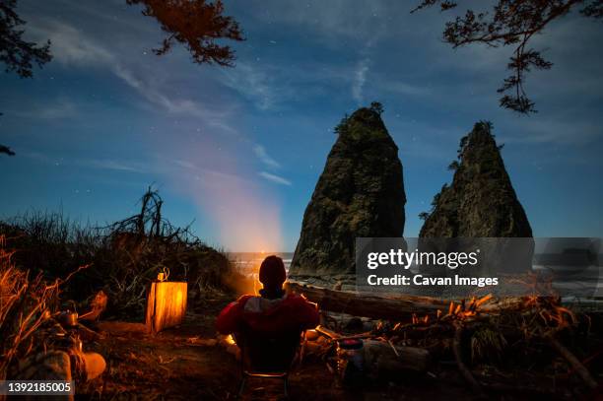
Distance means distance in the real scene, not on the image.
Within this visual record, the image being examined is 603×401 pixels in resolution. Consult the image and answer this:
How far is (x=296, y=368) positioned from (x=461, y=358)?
2434 millimetres

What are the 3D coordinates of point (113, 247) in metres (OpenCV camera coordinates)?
(-4.99, 1.26, 10.58)

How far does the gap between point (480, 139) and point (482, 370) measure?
5250cm

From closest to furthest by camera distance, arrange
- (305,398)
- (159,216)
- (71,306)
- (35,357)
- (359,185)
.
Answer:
(35,357), (305,398), (71,306), (159,216), (359,185)

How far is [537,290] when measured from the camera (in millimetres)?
6406

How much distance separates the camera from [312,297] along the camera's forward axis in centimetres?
841

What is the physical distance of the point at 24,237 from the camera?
1049cm

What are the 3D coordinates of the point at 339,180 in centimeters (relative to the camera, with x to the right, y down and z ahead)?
(493, -256, 5172)

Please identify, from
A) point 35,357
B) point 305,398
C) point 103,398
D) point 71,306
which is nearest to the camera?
point 35,357

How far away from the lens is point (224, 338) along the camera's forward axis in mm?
7297

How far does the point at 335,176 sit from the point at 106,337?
152ft

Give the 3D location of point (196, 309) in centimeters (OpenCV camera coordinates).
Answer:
(-297, 309, 1124)

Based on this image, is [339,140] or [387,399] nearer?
[387,399]

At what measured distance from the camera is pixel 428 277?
197ft

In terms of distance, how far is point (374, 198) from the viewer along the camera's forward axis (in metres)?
50.3

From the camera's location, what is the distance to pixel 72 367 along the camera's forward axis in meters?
4.01

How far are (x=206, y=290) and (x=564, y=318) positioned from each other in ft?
33.1

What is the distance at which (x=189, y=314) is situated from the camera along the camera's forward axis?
10.3m

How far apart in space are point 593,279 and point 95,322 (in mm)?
82914

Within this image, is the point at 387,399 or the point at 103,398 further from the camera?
the point at 387,399

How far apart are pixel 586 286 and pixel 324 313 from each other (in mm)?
66409

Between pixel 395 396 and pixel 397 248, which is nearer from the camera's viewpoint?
pixel 395 396

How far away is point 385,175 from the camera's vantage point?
5141 centimetres
